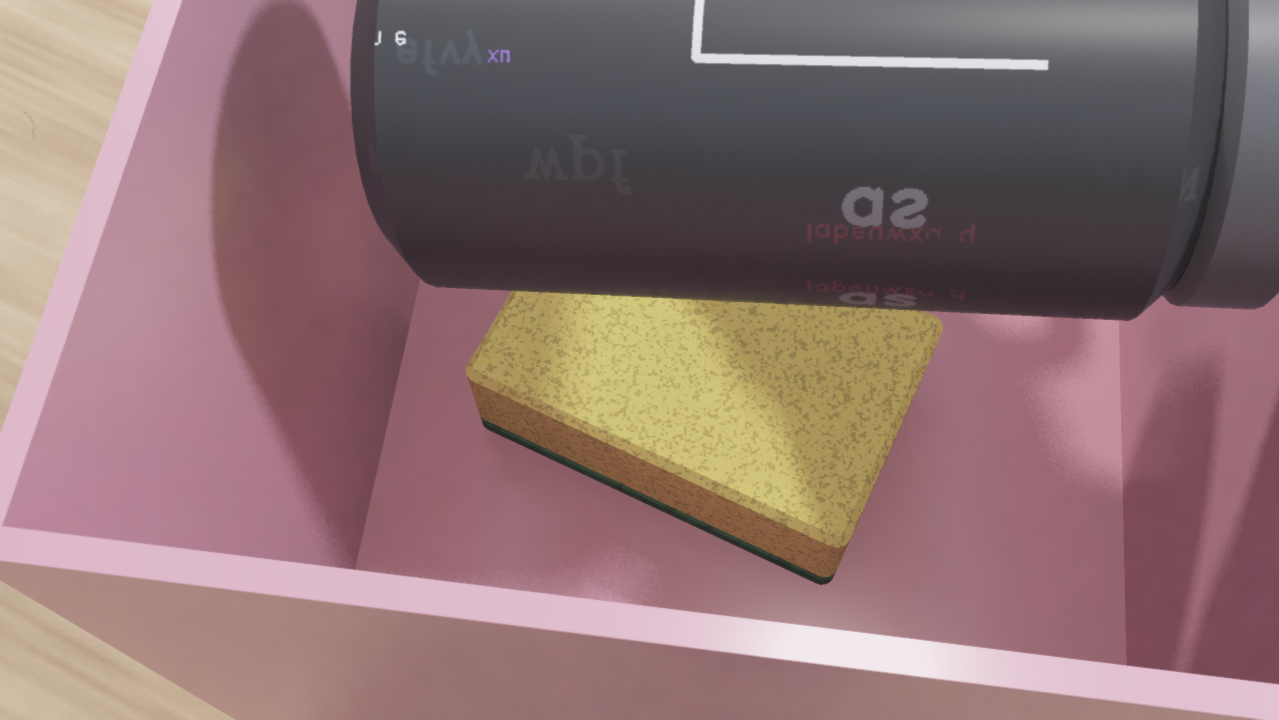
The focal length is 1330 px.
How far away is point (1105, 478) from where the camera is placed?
0.34m

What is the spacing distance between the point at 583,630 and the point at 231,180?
11.2 cm

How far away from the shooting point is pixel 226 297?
0.23 metres

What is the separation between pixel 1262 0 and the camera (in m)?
0.17

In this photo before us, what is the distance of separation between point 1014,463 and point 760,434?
0.259ft

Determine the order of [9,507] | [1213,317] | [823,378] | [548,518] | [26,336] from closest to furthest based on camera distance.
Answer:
[9,507] → [1213,317] → [823,378] → [548,518] → [26,336]

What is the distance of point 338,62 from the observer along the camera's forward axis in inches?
10.94

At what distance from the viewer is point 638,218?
0.19 m

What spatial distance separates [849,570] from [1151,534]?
7.2 cm

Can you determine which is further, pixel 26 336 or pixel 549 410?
pixel 26 336

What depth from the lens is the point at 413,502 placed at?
34.3 centimetres

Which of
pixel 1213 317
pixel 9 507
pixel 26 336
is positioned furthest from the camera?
pixel 26 336

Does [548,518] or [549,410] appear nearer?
[549,410]

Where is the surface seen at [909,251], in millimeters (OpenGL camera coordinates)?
(39, 15, -190)

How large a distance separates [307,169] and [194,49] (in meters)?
0.06

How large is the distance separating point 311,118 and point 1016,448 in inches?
7.72

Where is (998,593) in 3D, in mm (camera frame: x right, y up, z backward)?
(89, -58, -330)

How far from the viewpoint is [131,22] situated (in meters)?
0.41

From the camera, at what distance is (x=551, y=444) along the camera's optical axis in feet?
1.08

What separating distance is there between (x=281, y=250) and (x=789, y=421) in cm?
12.2

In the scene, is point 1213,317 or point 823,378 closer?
point 1213,317

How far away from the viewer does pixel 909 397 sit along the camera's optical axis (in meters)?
0.31

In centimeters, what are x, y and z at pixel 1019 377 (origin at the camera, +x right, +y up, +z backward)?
(10.1, -0.5, -35.5)
